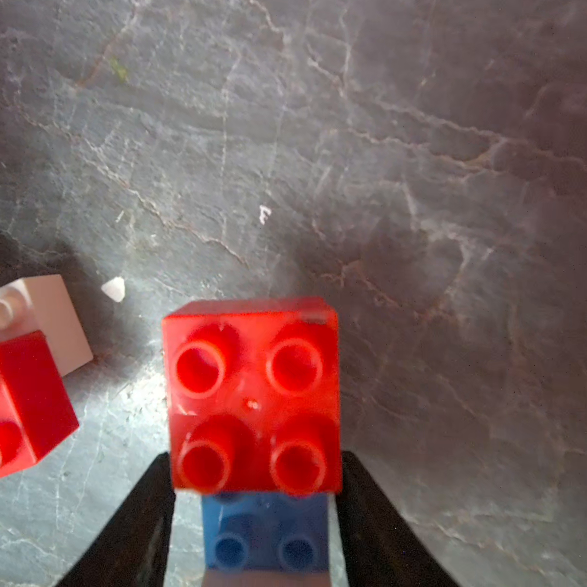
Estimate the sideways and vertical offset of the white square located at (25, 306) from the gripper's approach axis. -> 7.1 centimetres to the left and 3.7 centimetres up
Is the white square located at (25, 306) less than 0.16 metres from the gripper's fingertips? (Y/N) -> Y
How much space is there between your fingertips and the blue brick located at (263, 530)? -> 1.7 centimetres
